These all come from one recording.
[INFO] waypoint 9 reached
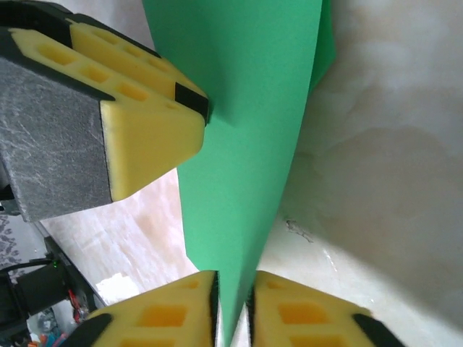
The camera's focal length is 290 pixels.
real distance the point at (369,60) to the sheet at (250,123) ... 5 centimeters
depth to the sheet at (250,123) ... 11 centimeters
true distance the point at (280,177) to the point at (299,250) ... 3 centimeters
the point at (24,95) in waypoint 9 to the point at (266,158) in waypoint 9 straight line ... 8 centimeters
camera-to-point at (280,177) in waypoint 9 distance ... 11 centimeters
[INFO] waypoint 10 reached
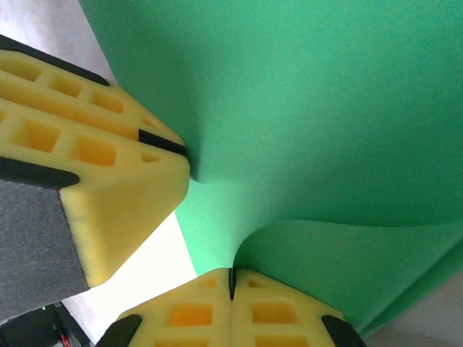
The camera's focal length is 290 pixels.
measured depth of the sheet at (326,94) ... 6 centimeters
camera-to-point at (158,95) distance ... 9 centimeters
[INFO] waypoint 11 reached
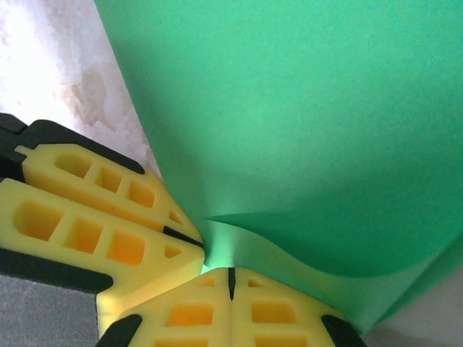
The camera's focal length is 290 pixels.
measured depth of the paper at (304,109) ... 6 centimeters
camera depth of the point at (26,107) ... 22 centimeters
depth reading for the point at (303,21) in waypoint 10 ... 6 centimeters
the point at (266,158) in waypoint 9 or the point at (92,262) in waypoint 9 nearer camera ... the point at (266,158) in waypoint 9
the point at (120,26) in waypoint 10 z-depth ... 10 centimeters
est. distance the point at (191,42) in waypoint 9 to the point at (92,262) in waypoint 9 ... 32 centimeters
